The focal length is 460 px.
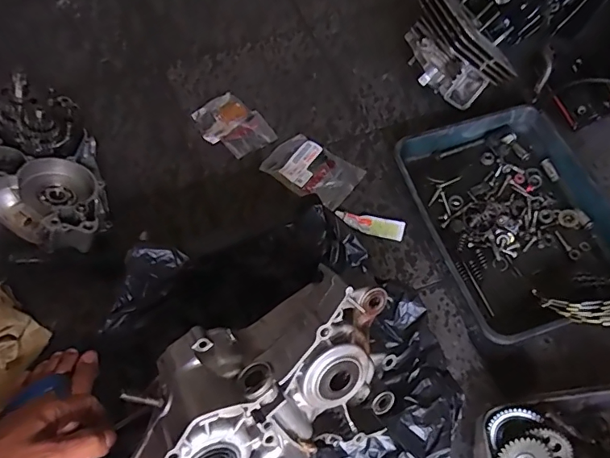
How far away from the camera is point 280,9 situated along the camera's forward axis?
963 millimetres

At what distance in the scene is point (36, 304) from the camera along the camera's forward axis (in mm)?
682

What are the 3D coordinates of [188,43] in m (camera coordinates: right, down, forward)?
(-0.224, -0.360, 0.931)

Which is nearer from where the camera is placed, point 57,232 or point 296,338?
point 296,338

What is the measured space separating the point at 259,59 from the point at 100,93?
0.294 m

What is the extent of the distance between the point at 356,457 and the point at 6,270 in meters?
0.578

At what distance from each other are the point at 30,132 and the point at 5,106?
2.50 inches

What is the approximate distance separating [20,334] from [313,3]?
2.628 feet

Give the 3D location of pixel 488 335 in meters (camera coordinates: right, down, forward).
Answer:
(0.241, 0.140, 0.592)

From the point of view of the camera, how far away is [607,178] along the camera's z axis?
73.9 cm

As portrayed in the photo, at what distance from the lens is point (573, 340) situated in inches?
24.54

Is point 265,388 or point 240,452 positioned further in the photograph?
point 240,452

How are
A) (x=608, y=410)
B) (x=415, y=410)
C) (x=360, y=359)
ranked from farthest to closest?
(x=608, y=410) → (x=415, y=410) → (x=360, y=359)

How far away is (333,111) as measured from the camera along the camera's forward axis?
0.837 metres

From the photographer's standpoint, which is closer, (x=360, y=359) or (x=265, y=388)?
(x=265, y=388)

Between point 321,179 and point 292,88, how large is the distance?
216 millimetres

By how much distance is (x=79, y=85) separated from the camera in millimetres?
873

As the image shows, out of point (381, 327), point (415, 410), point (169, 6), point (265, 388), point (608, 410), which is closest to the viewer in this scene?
point (265, 388)

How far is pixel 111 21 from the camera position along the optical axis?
96.1 centimetres

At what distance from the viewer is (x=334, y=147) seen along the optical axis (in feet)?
2.612

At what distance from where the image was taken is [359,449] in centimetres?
43.7

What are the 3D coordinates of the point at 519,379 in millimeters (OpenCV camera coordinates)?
(286, 200, 598)

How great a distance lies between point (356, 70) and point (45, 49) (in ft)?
2.148
